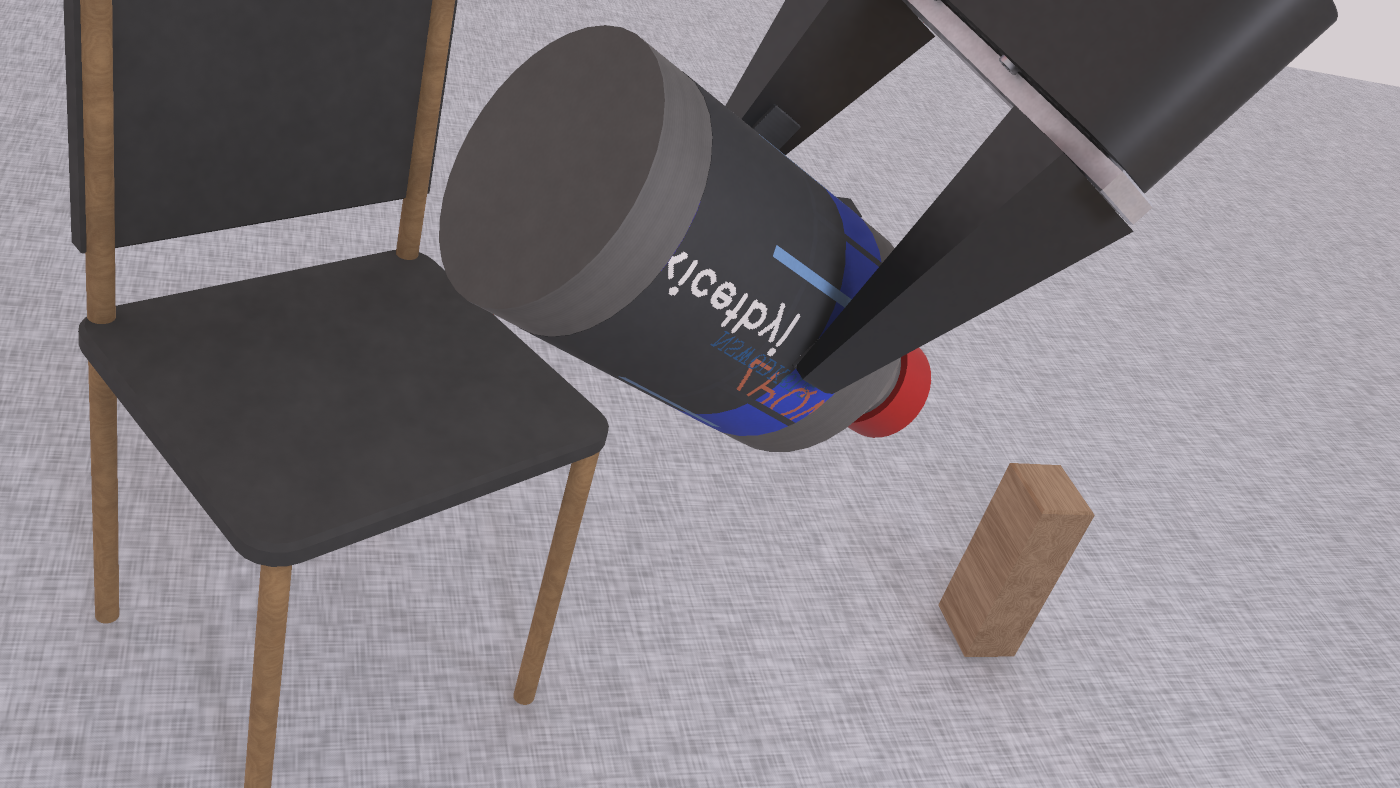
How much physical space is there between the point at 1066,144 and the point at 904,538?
6.360 feet

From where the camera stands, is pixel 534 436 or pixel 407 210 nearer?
pixel 534 436

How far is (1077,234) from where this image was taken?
26.7cm

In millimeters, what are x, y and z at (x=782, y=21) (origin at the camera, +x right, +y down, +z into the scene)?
(21, -93, 318)

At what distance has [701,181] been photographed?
25.3cm

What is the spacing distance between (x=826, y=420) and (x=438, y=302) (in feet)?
4.23

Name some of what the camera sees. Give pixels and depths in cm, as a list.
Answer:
- bottle (665, 244): 25.1 cm

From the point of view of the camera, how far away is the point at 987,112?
3987 millimetres

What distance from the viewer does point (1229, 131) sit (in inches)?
175.73

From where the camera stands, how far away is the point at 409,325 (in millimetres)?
1489

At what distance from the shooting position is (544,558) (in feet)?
6.23

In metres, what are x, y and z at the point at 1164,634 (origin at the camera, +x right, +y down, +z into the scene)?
(0.774, 0.401, 2.123)

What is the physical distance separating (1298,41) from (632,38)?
0.13 metres

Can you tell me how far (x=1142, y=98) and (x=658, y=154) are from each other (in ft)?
0.31

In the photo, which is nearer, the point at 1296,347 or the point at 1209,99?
the point at 1209,99

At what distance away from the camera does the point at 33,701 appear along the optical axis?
1494mm

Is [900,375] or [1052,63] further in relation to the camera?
[900,375]

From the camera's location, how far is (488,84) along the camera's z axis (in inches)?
126.51
